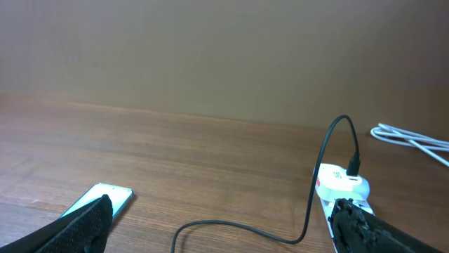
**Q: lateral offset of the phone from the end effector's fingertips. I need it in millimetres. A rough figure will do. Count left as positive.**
+158

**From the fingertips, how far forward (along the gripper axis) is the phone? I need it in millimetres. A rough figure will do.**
199

